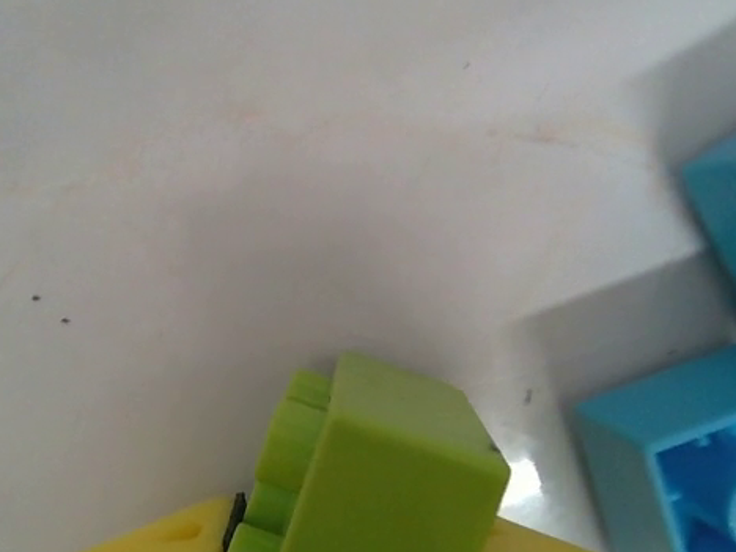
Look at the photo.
What's the depth to the spot at pixel column 176, row 434 in centimetres? Digits only.
9.1
Give me the depth of the spot at pixel column 140, row 202. I need it in centimetres. Digits only.
8.8
At what distance from the camera does the spot at pixel column 153, row 408 appear in centimetres? Digits only.
9.0
How far does the spot at pixel column 176, row 434 sit from the spot at pixel column 362, row 213 in centimetres? Digits only.
4.4
Please compute the straight-line distance between the spot at pixel column 153, row 408 and the spot at pixel column 513, row 107. I need it in centimetres. Digits only.
7.1
depth from camera for the spot at pixel column 513, row 107
I need it in centimetres. Digits only.
9.6
